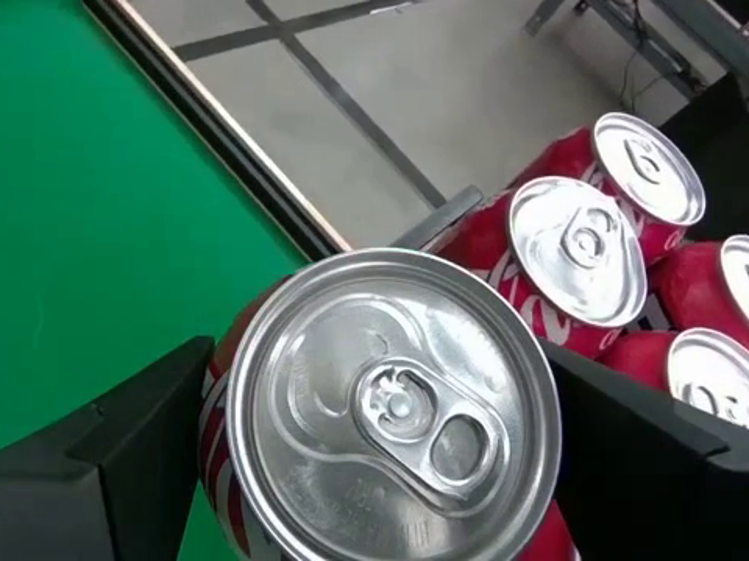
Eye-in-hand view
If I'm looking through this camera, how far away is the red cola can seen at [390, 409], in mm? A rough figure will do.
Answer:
77
